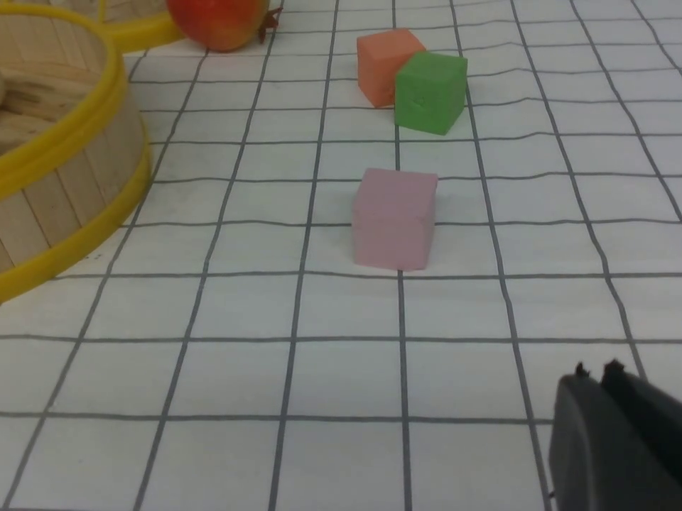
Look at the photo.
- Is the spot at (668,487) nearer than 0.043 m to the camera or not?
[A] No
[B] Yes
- A
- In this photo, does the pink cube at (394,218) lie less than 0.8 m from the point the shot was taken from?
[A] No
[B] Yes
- B
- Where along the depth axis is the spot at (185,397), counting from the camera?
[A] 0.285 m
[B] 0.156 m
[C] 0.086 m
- A
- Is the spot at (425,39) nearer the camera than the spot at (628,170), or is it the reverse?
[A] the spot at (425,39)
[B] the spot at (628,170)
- B
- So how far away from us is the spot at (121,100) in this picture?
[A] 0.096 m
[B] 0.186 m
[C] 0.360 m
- C
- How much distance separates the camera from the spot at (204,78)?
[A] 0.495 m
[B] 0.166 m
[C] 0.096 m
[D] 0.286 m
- A
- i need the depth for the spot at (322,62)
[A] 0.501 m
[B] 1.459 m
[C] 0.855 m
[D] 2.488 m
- A
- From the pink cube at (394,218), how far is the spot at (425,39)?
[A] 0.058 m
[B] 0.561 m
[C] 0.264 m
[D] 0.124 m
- C
